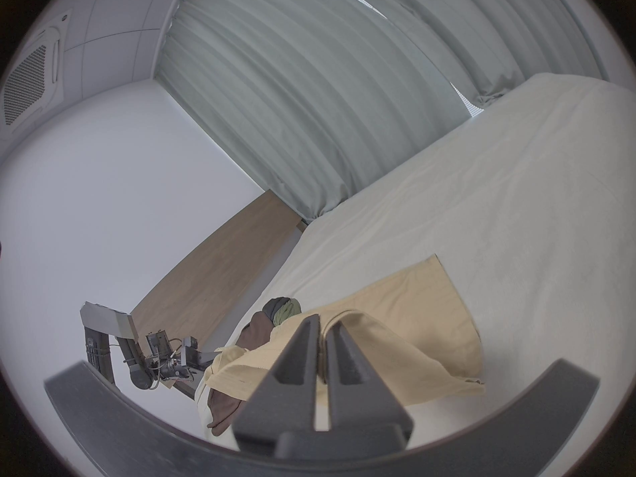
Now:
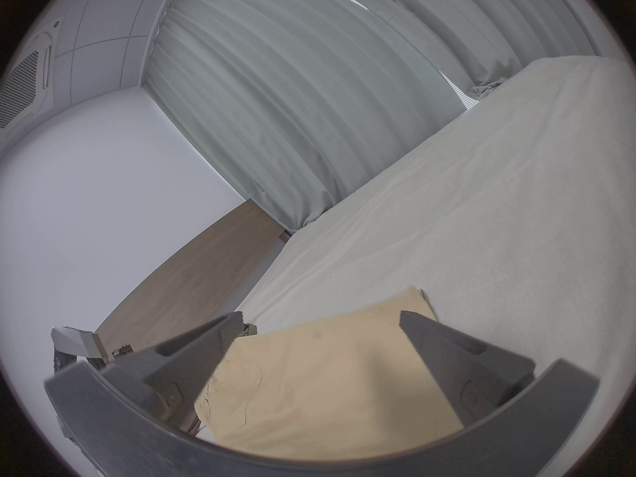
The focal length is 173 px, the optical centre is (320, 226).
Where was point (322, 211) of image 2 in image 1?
[339, 202]
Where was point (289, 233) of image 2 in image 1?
[306, 222]
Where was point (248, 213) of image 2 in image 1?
[269, 202]
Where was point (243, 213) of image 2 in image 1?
[265, 202]
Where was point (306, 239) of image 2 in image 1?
[328, 226]
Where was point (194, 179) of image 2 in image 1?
[216, 171]
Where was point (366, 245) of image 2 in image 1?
[391, 229]
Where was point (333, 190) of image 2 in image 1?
[350, 183]
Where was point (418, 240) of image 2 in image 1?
[430, 226]
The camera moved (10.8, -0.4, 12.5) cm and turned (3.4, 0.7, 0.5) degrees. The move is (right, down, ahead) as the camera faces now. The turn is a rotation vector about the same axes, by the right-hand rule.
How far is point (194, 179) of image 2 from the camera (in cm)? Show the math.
Same point in image 1: (216, 171)
Lens distortion: too large to triangulate
Depth ≈ 115.7 cm
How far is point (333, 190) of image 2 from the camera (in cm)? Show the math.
Same point in image 1: (350, 183)
Lens distortion: small
With the camera's turn undone = (350, 183) rotated by (-3.4, -0.7, -0.5) degrees = (347, 194)
Shift in x = 347 - 333 = 14 px
Pixels from centre = 347 - 320 = 27 px
Depth = (focal length · move right - pixels from centre · move ahead) / shift = (173 · 10.8 - 27 · 12.5) / 14 = (1868.4 - 337.5) / 14 = 1530.9 / 14 = 109.4 cm
